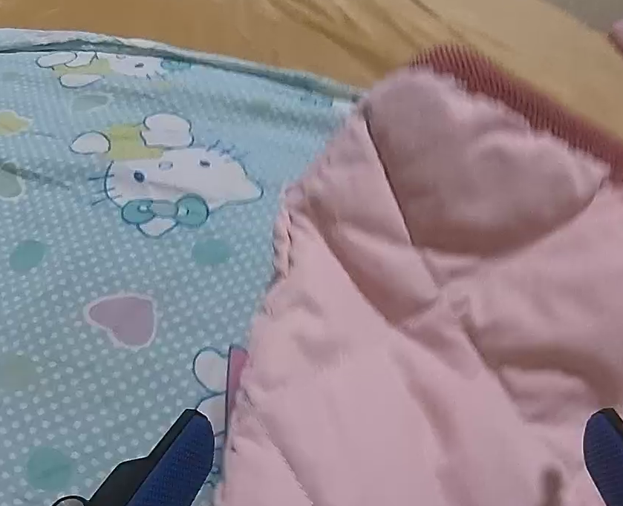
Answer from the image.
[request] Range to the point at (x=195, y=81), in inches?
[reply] It's 13.6 in away.
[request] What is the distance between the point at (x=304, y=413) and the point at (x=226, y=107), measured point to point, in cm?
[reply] approx 27.2 cm
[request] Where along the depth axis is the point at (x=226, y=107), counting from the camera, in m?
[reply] The depth is 0.328 m.
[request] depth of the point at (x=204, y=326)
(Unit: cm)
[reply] 21.8 cm.
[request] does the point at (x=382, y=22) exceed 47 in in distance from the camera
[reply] No
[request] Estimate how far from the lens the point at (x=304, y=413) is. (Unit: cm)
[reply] It's roughly 10.8 cm from the lens.
